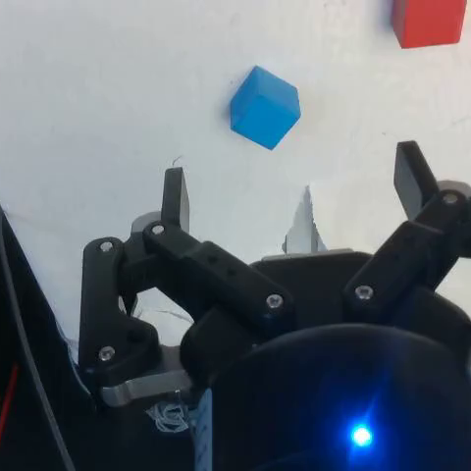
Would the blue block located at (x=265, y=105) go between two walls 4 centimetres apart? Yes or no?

No.

